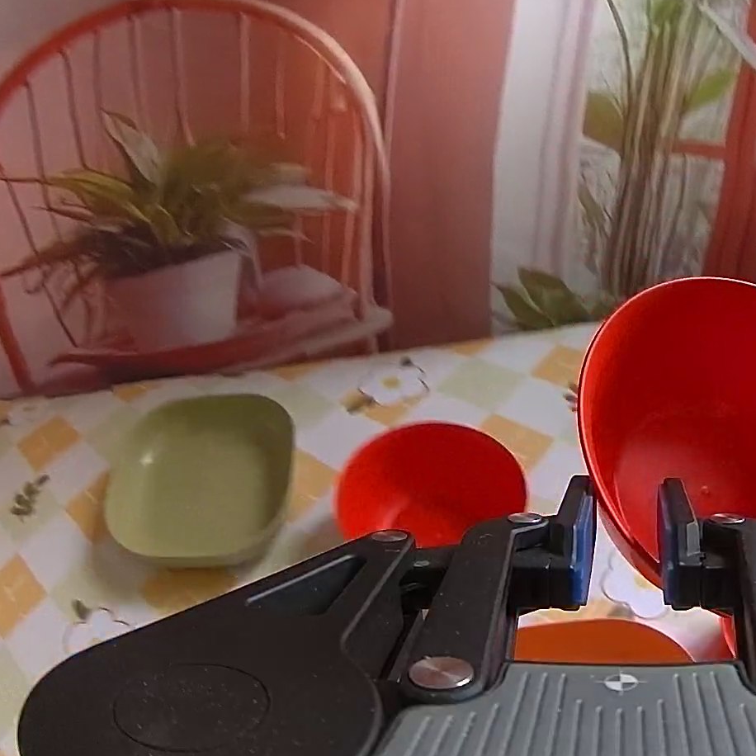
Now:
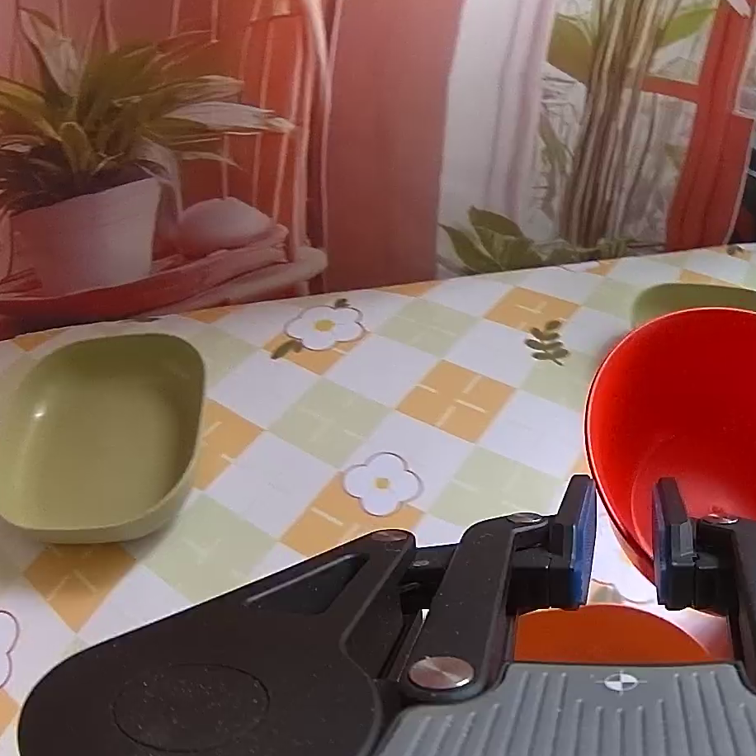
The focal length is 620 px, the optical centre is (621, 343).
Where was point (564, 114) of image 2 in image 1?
[600, 180]
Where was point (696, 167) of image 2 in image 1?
[728, 220]
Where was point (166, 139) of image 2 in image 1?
[243, 219]
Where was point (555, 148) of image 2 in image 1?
[594, 211]
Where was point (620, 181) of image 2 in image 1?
[656, 238]
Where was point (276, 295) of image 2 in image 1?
[349, 350]
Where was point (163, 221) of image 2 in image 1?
[244, 287]
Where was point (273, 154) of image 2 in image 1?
[340, 229]
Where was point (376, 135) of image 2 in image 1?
[432, 209]
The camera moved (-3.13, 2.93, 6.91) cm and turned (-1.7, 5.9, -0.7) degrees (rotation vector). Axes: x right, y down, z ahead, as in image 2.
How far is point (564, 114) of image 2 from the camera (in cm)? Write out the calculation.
In image 1: (600, 180)
Lens distortion: too large to triangulate
Estimated depth: about 59.4 cm
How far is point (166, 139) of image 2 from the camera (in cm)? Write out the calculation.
In image 1: (243, 219)
Lens distortion: too large to triangulate
Estimated depth: about 36.9 cm
